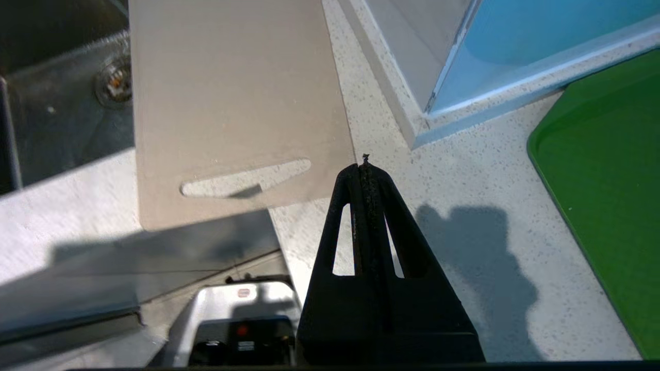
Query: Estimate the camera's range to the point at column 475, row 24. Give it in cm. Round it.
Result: The point at column 475, row 24 lies at roughly 20cm from the camera.
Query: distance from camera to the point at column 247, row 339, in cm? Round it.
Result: Along the camera's viewing axis, the point at column 247, row 339 is 93cm out.
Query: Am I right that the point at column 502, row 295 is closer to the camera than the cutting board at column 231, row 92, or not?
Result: Yes.
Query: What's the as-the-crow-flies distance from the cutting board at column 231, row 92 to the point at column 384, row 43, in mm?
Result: The direct distance between the cutting board at column 231, row 92 and the point at column 384, row 43 works out to 189mm.
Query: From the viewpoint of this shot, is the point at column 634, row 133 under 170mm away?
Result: No.
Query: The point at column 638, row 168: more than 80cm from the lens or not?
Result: No.
